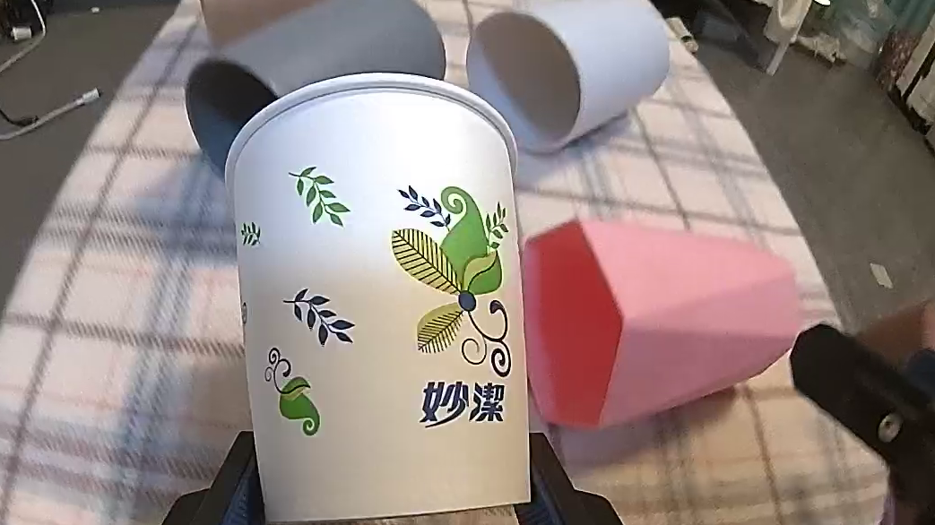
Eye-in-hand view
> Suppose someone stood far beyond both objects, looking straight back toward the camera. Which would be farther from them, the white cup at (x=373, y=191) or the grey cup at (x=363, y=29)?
The white cup.
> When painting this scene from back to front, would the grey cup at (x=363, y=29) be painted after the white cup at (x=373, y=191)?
No.
